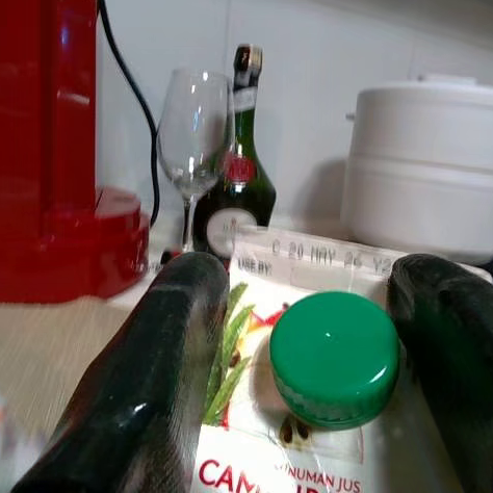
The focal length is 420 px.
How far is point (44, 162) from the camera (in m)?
0.315
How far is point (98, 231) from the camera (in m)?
0.339
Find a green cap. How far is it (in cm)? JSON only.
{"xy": [334, 357], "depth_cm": 8.2}
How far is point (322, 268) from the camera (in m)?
0.117
